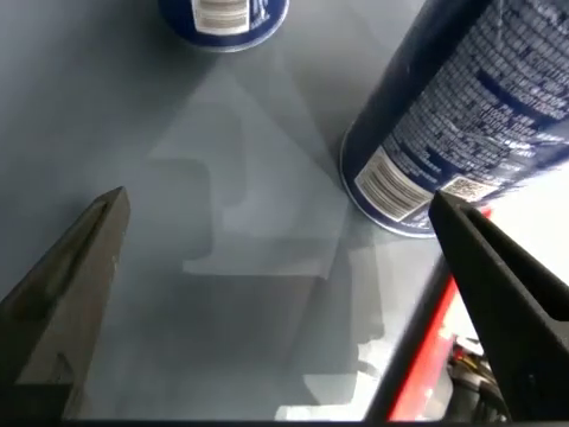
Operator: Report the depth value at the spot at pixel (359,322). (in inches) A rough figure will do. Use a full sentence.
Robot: The spot at pixel (359,322) sits 7 in from the camera.
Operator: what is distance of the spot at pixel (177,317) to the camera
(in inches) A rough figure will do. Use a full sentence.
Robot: The spot at pixel (177,317) sits 6 in from the camera.
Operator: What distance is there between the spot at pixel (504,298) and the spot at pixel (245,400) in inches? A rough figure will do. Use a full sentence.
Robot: The spot at pixel (504,298) and the spot at pixel (245,400) are 4 in apart.
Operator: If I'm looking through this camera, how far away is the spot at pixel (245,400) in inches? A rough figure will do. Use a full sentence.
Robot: Relative to the camera, the spot at pixel (245,400) sits at a depth of 6 in.
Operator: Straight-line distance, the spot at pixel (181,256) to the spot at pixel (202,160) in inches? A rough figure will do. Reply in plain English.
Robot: Straight-line distance, the spot at pixel (181,256) to the spot at pixel (202,160): 2 in.
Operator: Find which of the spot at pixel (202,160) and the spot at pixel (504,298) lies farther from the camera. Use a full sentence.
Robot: Of the spot at pixel (202,160) and the spot at pixel (504,298), the one sitting further away is the spot at pixel (202,160).
